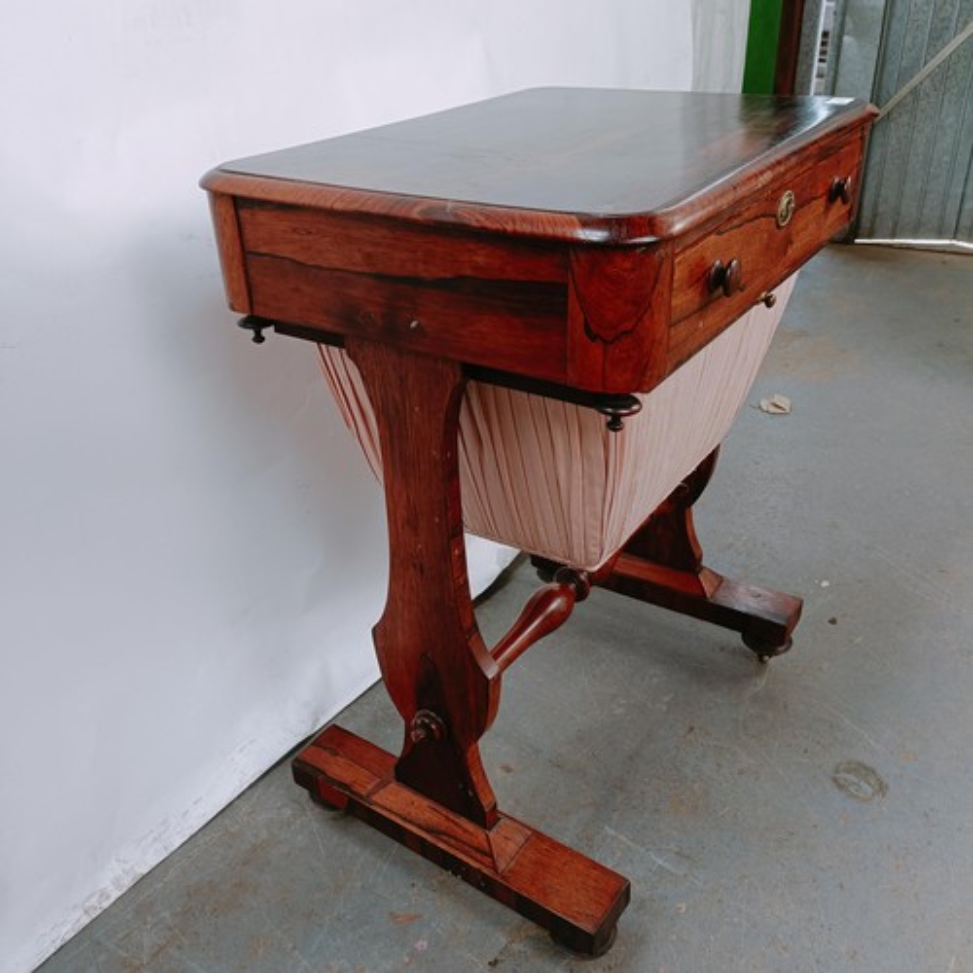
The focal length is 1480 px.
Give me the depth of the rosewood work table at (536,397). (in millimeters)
Roughly 1338 mm.
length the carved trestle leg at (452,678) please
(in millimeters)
Estimated 622 mm.
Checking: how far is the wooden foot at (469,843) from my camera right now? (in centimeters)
Roughly 152.7 cm from the viewpoint.
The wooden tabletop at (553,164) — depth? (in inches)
Looks like 48.5 in.
